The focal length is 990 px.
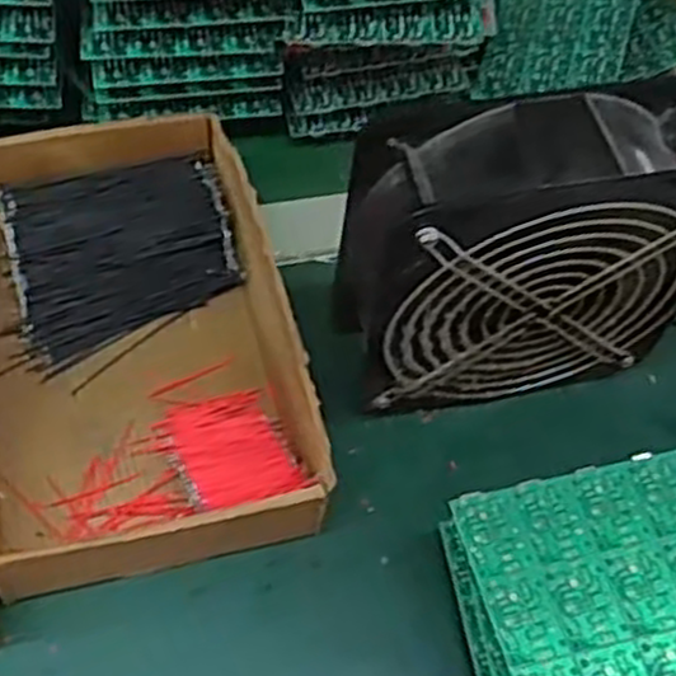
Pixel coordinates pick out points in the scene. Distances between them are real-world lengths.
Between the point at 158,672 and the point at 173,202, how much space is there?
0.779 ft

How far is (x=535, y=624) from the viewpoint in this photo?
397mm

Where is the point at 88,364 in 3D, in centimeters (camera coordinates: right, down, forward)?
(-12.4, 1.3, 48.4)

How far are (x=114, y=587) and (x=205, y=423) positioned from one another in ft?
0.284

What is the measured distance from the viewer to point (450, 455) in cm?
48.5

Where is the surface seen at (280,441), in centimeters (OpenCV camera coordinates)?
(-2.8, 4.9, 46.8)

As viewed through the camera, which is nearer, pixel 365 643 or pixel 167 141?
pixel 365 643

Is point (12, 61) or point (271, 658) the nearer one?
point (271, 658)

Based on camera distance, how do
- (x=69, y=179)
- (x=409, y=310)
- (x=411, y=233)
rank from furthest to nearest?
(x=69, y=179), (x=409, y=310), (x=411, y=233)

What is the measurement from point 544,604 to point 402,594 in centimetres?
6.5

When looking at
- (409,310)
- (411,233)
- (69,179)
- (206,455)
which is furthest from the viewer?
(69,179)

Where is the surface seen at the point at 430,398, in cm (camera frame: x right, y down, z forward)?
(4.4, 2.9, 47.9)

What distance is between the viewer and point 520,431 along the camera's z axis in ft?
1.630

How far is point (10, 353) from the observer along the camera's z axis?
481 millimetres

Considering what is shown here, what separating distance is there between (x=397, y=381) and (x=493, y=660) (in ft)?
0.420

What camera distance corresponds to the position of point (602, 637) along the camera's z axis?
397 millimetres

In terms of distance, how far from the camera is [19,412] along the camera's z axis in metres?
0.465

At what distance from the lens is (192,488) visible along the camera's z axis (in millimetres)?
437

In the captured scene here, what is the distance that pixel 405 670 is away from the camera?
422mm

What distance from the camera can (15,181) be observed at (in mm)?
520

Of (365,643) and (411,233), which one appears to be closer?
(411,233)

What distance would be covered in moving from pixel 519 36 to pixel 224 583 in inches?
15.18

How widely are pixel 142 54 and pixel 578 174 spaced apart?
0.274 meters
